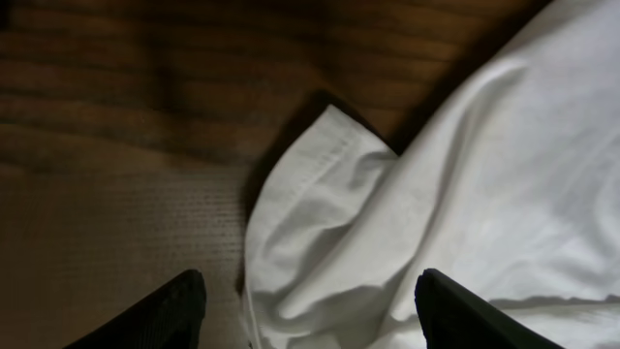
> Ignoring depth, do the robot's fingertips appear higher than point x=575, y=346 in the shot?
Yes.
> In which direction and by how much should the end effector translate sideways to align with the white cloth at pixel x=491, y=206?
3.8 inches right.
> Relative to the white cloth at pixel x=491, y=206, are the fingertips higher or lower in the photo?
Lower.
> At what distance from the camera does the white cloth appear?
~6.5 inches.
